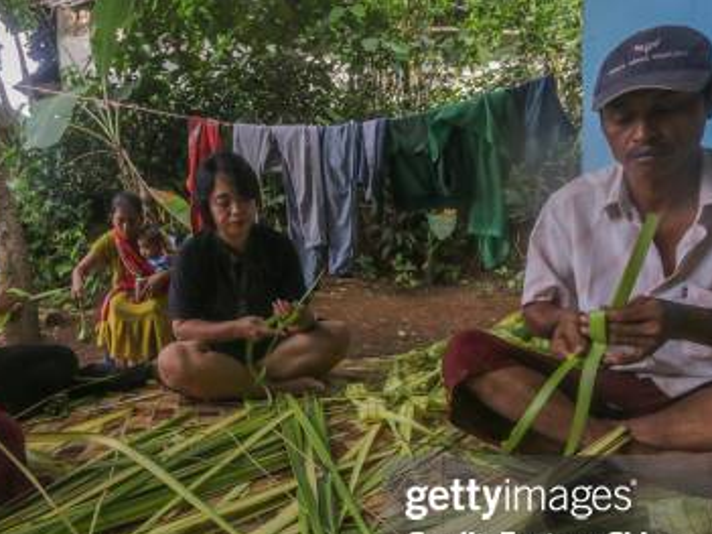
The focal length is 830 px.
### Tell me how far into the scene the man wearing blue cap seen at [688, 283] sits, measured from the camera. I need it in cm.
157.1

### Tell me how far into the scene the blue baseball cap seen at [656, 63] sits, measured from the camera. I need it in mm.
1441

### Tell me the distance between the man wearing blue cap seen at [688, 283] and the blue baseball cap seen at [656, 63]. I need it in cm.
40.5

